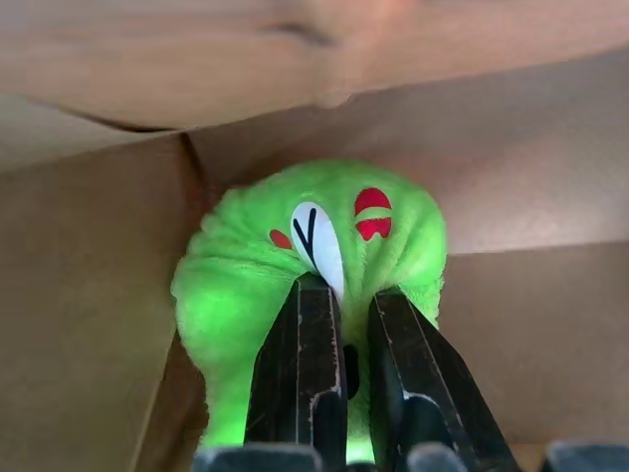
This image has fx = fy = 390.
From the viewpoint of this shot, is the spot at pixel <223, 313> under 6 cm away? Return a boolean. False
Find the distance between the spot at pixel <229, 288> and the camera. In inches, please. Depth: 4.2 in.
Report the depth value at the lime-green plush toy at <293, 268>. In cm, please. Estimated at 10.4 cm.
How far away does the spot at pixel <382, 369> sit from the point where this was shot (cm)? Around 7.0 cm.
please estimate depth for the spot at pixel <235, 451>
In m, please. Its depth is about 0.050 m.
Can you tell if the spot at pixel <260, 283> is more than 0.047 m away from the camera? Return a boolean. True
